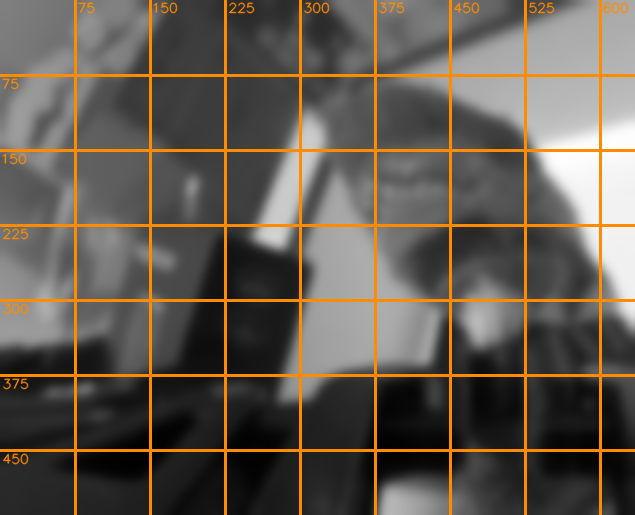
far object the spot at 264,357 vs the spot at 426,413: The spot at 264,357.
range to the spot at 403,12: 56 cm.
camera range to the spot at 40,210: 152 cm.
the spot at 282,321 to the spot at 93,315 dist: 110 cm.
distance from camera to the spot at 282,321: 23 cm.
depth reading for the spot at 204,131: 133 cm.
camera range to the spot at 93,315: 125 cm.
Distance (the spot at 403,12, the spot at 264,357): 41 cm.
